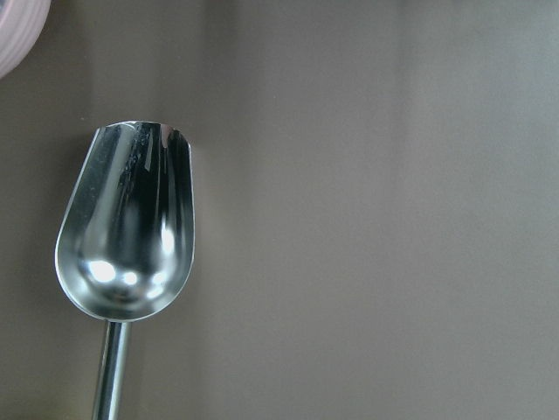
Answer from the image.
**Question:** Where along the depth axis is the spot at 333,315, counting from the camera?
**Answer:** Approximately 338 mm

**Question:** Is the spot at 503,207 at less than 140 mm from the camera?
**Answer:** No

**Question:** Say the depth of the spot at 81,57.
**Answer:** Approximately 303 mm

**Question:** How far is the spot at 518,146 from me, looking through this camera?
**Answer:** Approximately 328 mm

**Question:** The spot at 333,315 from the spot at 81,57, distance?
**Answer:** Approximately 283 mm

**Question:** How far off is the spot at 241,45 from the spot at 244,172?
**Answer:** Approximately 96 mm

**Question:** What's the range from the camera to the spot at 505,283?
**Answer:** Approximately 342 mm

